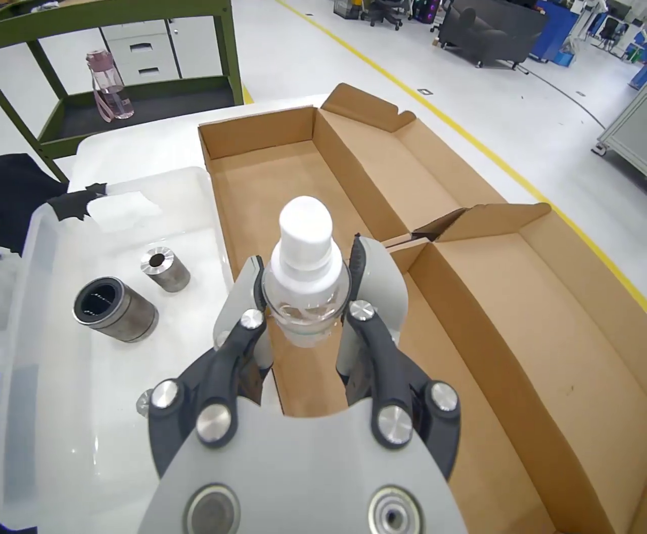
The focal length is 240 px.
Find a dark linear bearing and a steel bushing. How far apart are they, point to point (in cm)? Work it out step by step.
Dark linear bearing: pixel (113, 311), depth ≈ 22.3 cm
Steel bushing: pixel (164, 268), depth ≈ 27.1 cm
Difference in the image plane ≈ 4.4 cm
Depth difference = 27.1 - 22.3 = 4.8 cm
Distance = √(difference in the image plane² + depth difference²) = √(4.4² + 4.8²) = 6.5 cm
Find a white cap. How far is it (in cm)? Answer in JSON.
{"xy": [306, 220], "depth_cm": 7.5}
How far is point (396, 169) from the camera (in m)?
0.396
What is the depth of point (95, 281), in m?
0.239
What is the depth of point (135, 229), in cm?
32.0
